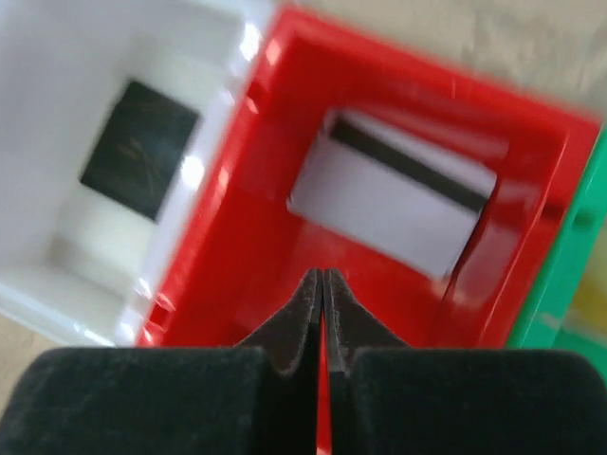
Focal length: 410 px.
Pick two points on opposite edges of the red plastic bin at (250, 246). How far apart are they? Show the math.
True size ≈ 12.1 cm
Opposite edges: (209, 169), (525, 294)
Apparent size = √((525 − 209)² + (294 − 169)²) = 340 px
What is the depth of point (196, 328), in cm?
17.7
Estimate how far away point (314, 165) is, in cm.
21.9
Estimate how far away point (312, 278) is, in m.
0.131
